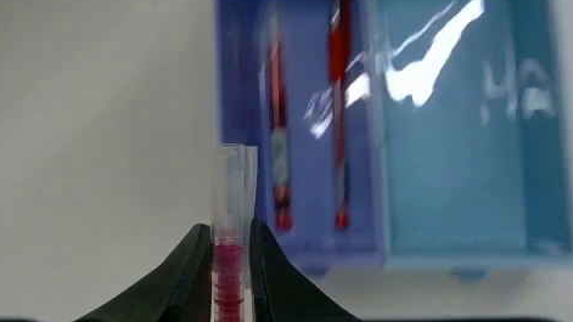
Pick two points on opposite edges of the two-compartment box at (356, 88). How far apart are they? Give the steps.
Real span ≈ 14.8 cm
Endpoints: (219, 102), (559, 68)
Span in the image = √((559 - 219)² + (102 - 68)²) = 342 px
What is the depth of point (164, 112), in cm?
31.6
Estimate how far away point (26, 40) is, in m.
0.354
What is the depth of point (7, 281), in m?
0.345
